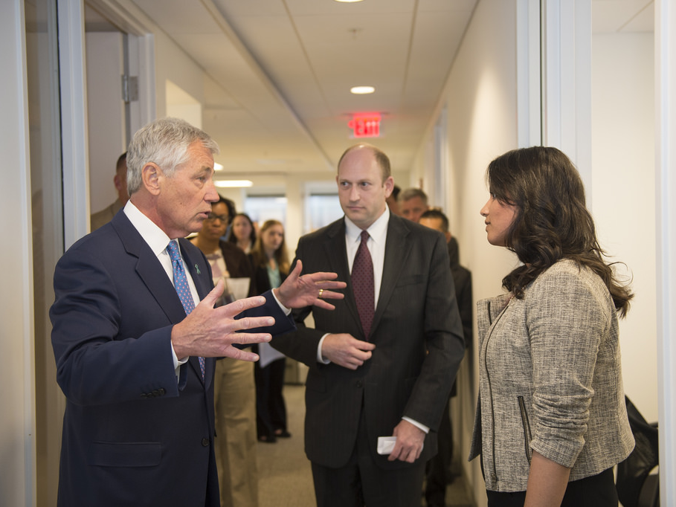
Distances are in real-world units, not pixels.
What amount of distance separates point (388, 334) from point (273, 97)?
386 centimetres

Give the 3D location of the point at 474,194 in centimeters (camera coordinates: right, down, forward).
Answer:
(85, -37, 352)

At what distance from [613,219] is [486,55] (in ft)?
3.88

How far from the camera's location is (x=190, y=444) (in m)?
1.61

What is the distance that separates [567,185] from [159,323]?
1122 millimetres

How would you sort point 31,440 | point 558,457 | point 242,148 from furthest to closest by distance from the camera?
point 242,148 → point 31,440 → point 558,457

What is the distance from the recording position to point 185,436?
160cm

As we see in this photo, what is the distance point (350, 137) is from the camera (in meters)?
8.34

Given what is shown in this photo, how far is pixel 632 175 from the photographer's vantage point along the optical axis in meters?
3.18

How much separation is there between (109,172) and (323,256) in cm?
165

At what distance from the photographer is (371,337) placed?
2.15m

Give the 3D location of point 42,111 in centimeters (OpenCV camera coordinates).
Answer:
(-107, -52, 208)

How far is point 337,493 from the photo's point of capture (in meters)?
2.12

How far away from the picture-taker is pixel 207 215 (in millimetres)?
1760

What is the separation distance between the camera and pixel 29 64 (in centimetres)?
199

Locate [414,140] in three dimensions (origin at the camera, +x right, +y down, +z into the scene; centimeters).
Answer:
(121, -179, 887)

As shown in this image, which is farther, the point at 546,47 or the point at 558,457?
the point at 546,47

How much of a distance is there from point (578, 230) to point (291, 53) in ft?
11.3

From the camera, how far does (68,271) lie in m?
1.45

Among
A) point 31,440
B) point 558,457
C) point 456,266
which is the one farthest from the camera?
point 456,266

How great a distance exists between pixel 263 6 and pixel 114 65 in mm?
921

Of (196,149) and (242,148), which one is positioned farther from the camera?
(242,148)

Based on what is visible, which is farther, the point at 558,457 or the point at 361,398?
the point at 361,398
